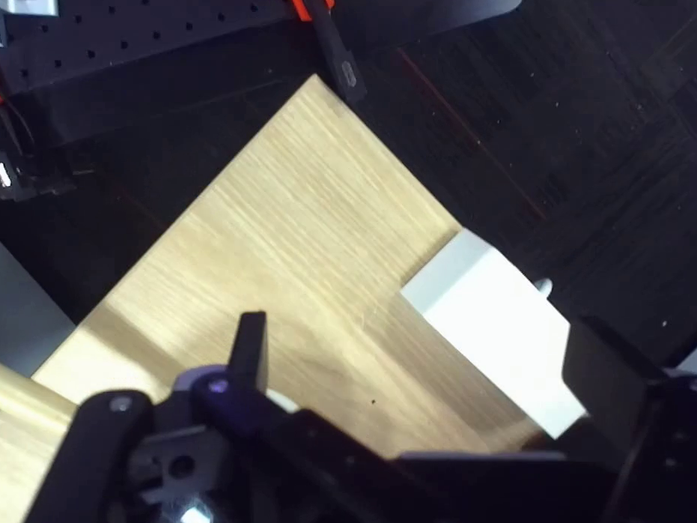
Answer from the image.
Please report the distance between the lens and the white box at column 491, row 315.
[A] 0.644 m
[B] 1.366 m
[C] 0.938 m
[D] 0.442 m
D
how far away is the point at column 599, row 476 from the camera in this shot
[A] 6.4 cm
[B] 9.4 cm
B
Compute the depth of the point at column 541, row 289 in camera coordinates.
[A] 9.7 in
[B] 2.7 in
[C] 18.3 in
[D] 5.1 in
C
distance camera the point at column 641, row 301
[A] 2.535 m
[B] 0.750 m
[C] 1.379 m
C
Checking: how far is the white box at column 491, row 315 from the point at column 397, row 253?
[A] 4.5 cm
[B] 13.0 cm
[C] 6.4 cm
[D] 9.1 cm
D
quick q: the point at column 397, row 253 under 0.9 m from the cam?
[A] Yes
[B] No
A
